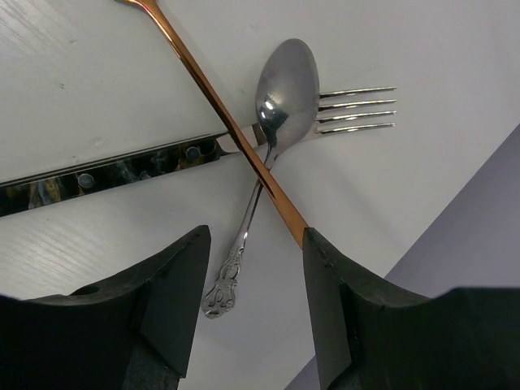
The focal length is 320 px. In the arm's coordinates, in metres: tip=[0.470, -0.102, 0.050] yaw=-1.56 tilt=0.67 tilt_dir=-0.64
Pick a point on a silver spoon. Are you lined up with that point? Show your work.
Silver spoon: pixel (288, 89)
Going straight down, the gripper lands at: (231, 208)
Gap right in the image ≈ 0.031 m
Gap up in the image ≈ 0.062 m
Image right, in the arm's axes = (cos(yaw), sin(yaw)) = (cos(-1.56), sin(-1.56)) = (0.011, -1.000)
Image up, in the arm's axes = (-sin(yaw), cos(yaw)) = (1.000, 0.011)
Move = gap right * image right + gap up * image up = 0.031 * (0.011, -1.000) + 0.062 * (1.000, 0.011) = (0.062, -0.030) m
Target = tip + move = (0.470, -0.102) + (0.062, -0.030) = (0.532, -0.132) m
Length of the move = sqrt(0.062^2 + (-0.030)^2) = 0.069 m
Lined up (within 0.02 m)? 0.069 >= 0.02, so no
